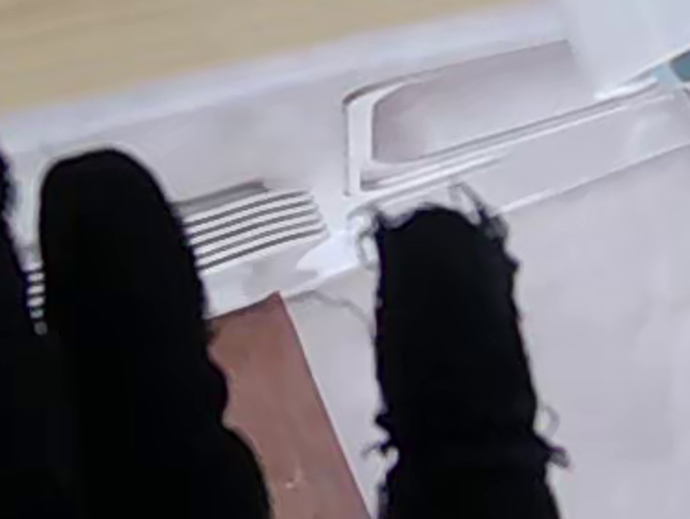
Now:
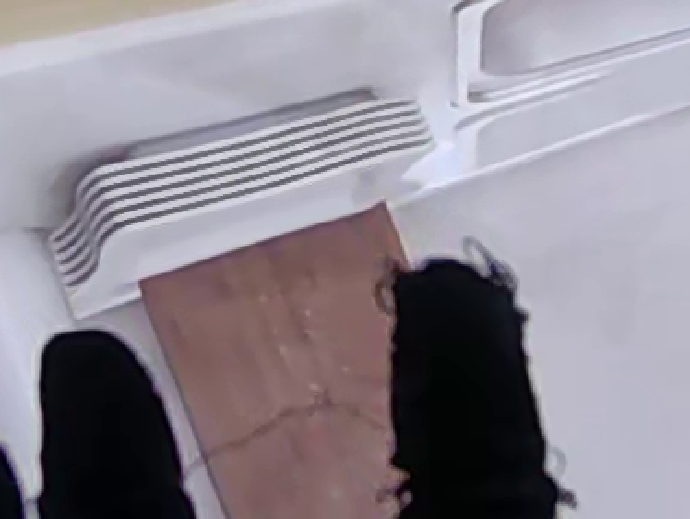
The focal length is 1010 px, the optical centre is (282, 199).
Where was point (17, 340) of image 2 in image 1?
out of view
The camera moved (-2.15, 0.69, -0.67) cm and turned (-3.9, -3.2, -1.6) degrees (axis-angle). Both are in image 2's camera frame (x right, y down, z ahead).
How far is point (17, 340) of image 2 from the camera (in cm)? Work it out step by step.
Match in image 1: out of view, so can't triangulate
Depth ~ 52.4 cm
